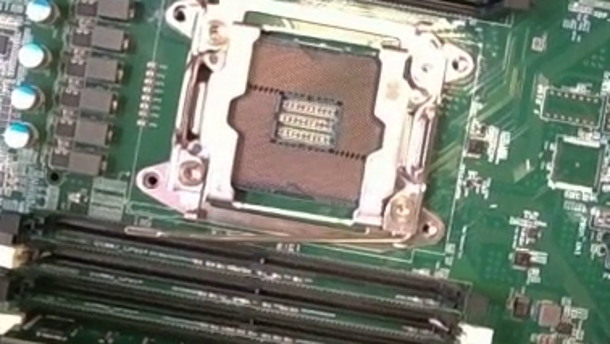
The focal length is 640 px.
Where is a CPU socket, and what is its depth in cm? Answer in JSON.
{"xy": [304, 136], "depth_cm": 21.2}
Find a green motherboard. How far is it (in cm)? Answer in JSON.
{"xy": [576, 168], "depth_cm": 21.2}
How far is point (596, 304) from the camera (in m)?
0.21
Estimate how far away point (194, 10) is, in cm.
21.2
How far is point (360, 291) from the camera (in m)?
0.21
